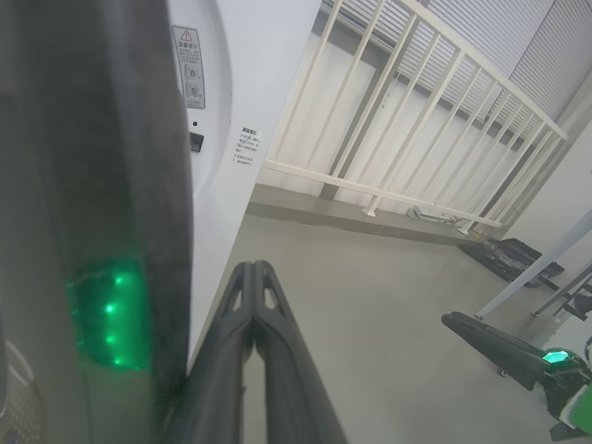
Q1. Point (247, 182) is how far from the camera? Give it in millimeters. No need to be exact.
A1. 394 millimetres

Q2. Point (266, 85): more than 100 millimetres from the lens or not?
A2. yes

Q3. depth of point (398, 407)
Give it in millimeters. No need to be exact.
A3. 721 millimetres

